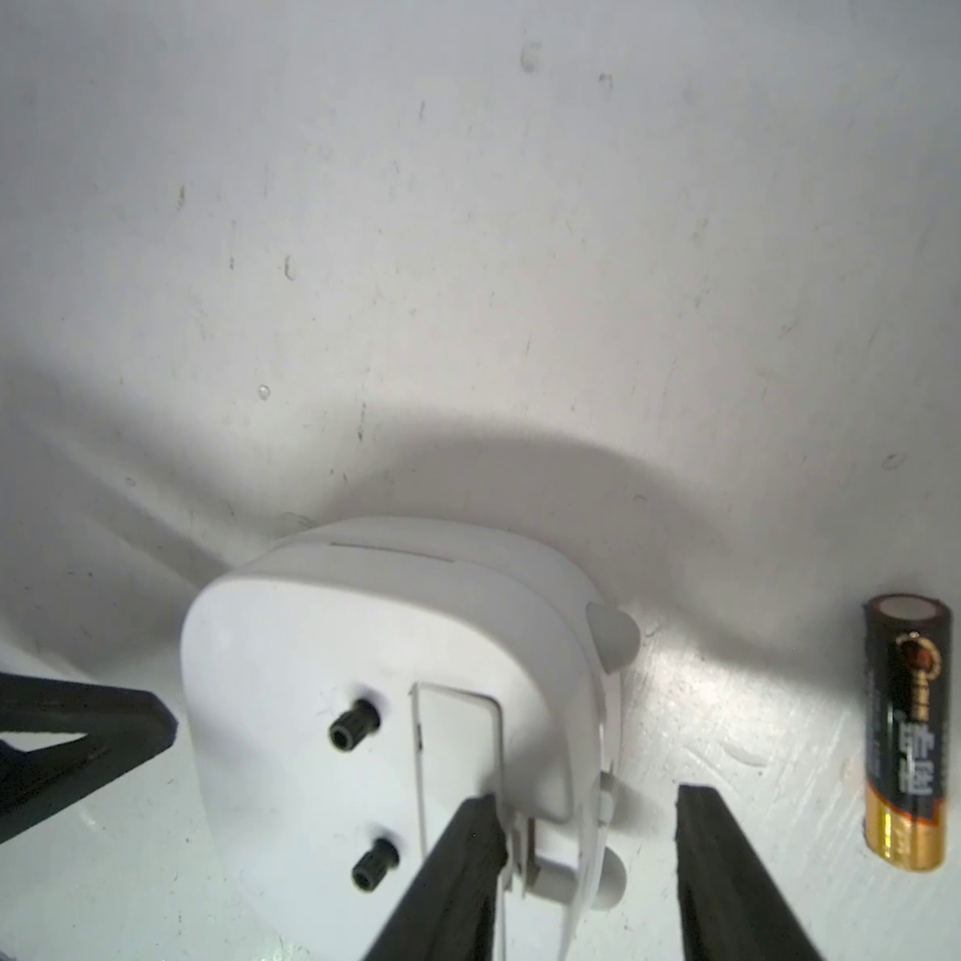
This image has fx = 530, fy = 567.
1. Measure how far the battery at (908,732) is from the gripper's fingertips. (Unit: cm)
6.6
